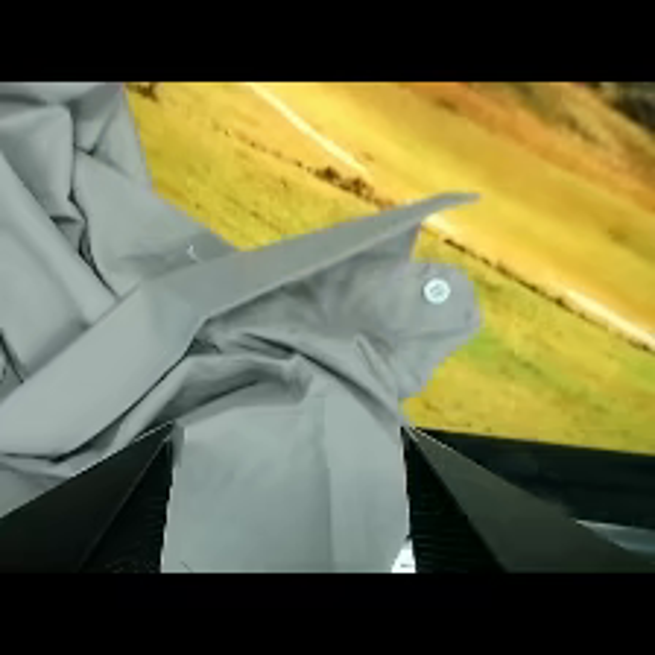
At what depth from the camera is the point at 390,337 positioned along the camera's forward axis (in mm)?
336

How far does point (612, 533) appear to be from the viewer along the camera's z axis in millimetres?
357

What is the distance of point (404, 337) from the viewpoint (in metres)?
0.34

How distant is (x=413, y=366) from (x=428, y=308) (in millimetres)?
31

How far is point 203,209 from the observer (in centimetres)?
35.5

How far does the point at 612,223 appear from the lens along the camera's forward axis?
327 mm

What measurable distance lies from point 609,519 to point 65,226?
325 millimetres

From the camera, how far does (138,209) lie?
35.0cm

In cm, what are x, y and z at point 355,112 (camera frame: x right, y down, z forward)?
(3.6, -12.5, 33.4)

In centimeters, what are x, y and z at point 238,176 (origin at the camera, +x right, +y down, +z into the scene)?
(-2.4, -9.8, 34.9)

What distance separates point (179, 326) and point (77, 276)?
67 mm

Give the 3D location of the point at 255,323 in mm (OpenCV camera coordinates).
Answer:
(-13, -19, 321)

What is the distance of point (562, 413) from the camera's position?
34.8 cm

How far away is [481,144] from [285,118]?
0.322ft

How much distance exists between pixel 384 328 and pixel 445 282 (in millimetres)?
38

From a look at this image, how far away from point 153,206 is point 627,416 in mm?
267

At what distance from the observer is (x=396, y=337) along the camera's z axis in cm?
33.6

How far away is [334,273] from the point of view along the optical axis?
1.079 feet
